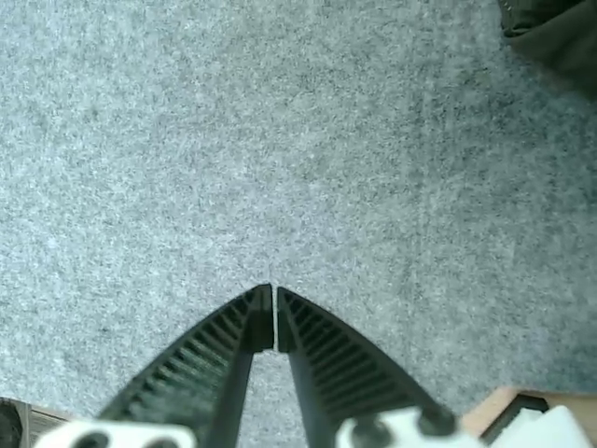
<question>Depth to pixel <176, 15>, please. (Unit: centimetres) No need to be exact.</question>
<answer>28 cm</answer>
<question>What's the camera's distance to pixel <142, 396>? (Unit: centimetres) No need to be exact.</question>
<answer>8 cm</answer>
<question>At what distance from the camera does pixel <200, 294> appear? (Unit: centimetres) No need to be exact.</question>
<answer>29 cm</answer>
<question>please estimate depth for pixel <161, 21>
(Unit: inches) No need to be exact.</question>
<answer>11 in</answer>
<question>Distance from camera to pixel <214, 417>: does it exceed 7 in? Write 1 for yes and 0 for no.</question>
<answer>0</answer>
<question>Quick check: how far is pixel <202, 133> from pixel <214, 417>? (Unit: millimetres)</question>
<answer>227 mm</answer>
